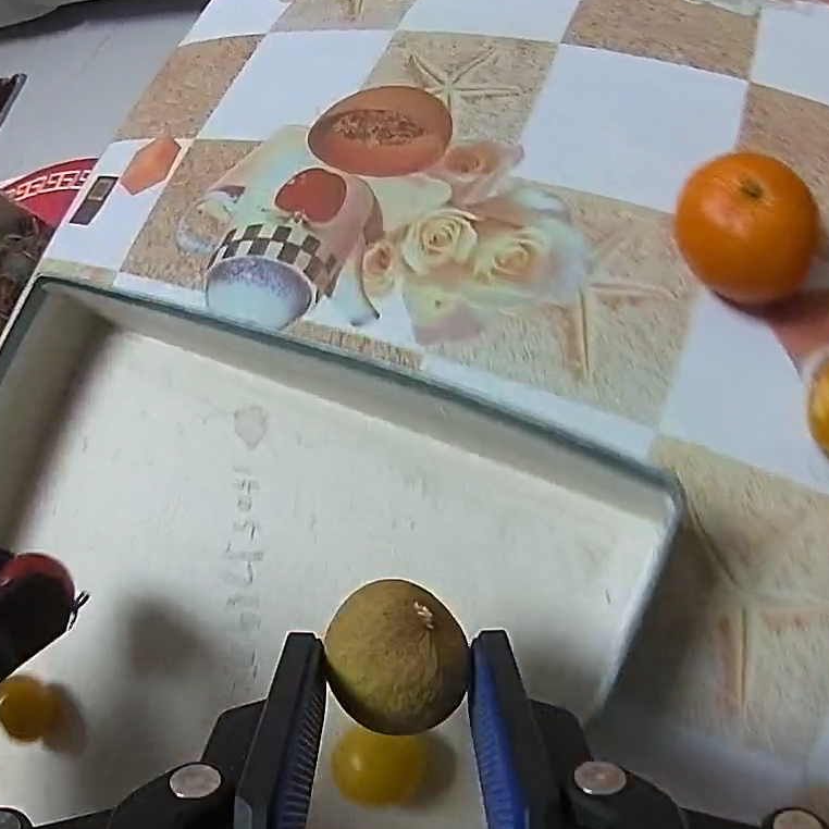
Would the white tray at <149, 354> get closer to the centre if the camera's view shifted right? No
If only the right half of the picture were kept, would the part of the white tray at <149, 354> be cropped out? Yes
